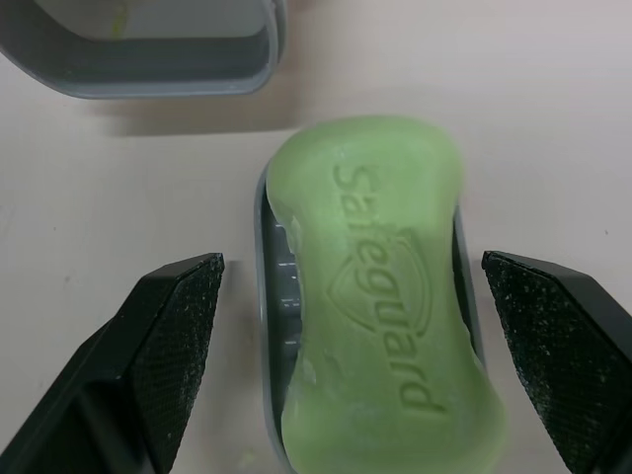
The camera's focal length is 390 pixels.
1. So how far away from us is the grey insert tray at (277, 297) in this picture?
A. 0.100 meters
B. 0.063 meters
A. 0.100 meters
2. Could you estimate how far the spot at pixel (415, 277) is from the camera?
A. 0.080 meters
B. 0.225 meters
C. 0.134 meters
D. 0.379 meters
A. 0.080 meters
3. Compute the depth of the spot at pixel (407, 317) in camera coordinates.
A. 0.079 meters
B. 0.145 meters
A. 0.079 meters
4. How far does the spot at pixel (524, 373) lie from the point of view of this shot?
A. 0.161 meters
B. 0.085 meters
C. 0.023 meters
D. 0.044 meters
B. 0.085 meters
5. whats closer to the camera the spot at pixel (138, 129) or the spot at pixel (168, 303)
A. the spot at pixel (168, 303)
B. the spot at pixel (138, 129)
A. the spot at pixel (168, 303)
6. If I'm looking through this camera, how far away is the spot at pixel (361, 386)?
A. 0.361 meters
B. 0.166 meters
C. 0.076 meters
C. 0.076 meters
